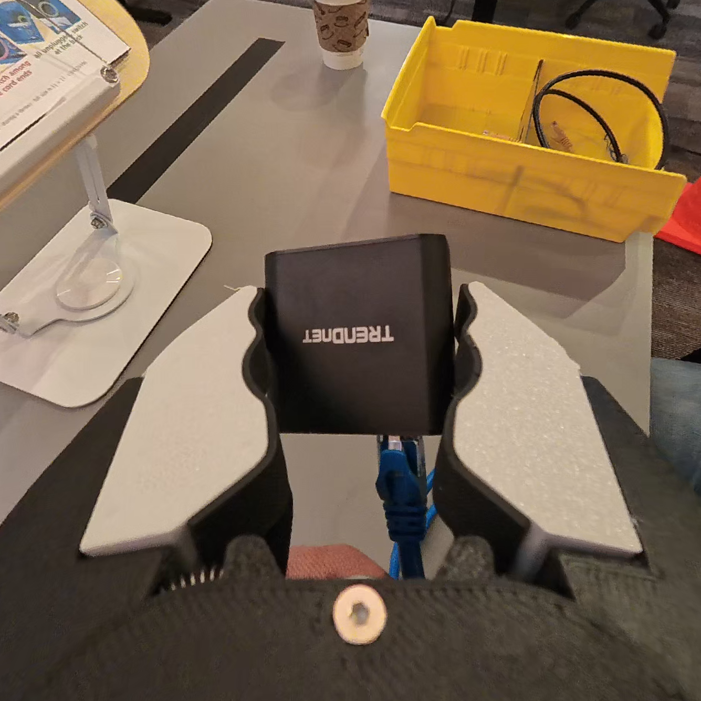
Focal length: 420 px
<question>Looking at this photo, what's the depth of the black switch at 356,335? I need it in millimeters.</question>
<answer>Depth: 110mm.</answer>
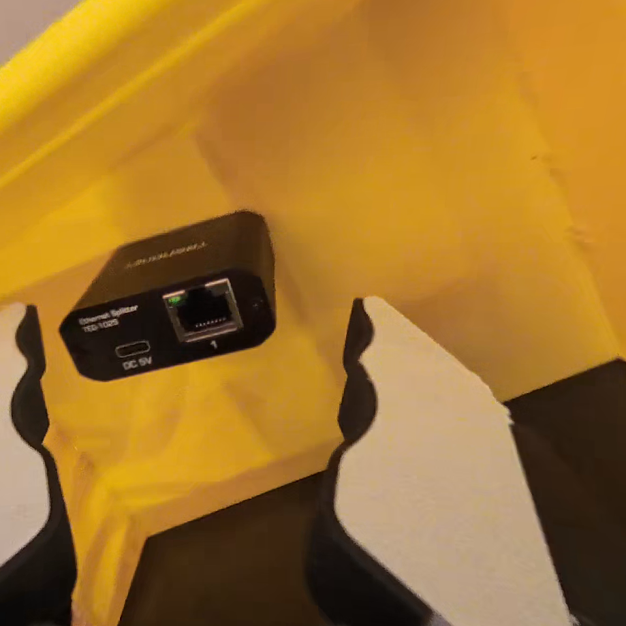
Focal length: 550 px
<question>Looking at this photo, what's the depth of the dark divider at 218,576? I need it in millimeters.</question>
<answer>Depth: 183mm.</answer>
